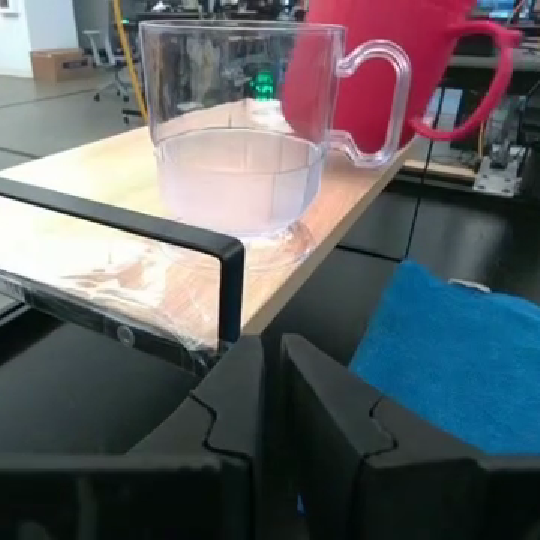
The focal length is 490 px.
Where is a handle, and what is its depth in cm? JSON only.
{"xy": [380, 50], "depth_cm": 16.9}
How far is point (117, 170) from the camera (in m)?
0.30
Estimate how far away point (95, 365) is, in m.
0.36
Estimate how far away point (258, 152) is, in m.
0.16
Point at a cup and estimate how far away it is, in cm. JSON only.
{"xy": [240, 162], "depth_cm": 16.4}
